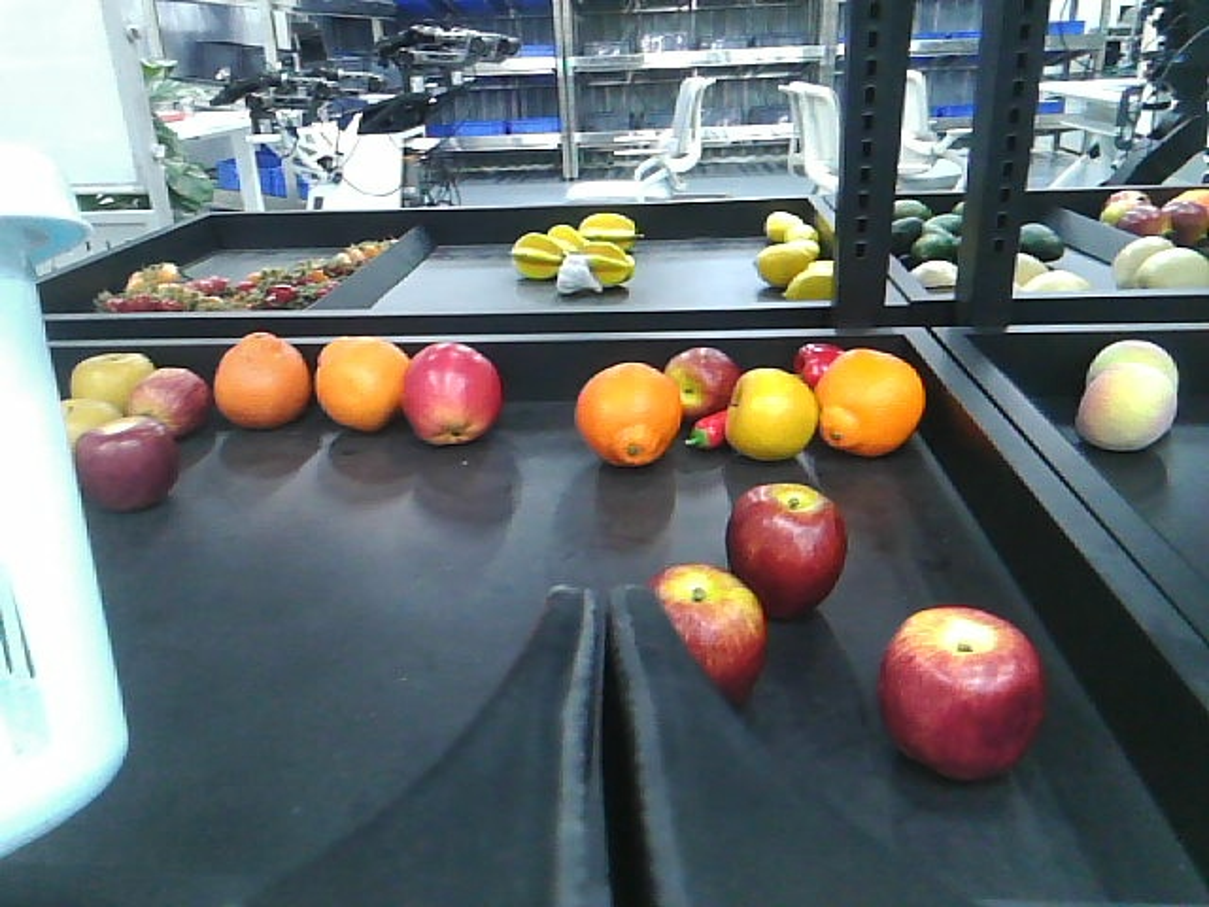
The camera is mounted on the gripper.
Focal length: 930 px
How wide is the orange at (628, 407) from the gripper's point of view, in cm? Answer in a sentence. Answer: The physical width of the orange at (628, 407) comes out to 9.3 cm.
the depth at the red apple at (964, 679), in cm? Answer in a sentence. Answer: From the lens, the red apple at (964, 679) is about 44.8 cm away.
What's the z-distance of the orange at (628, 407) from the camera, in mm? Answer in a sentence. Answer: The distance from the camera to the orange at (628, 407) is 810 mm.
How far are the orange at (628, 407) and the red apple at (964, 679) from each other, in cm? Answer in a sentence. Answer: The estimated distance from the red apple at (964, 679) to the orange at (628, 407) is 41.4 cm.
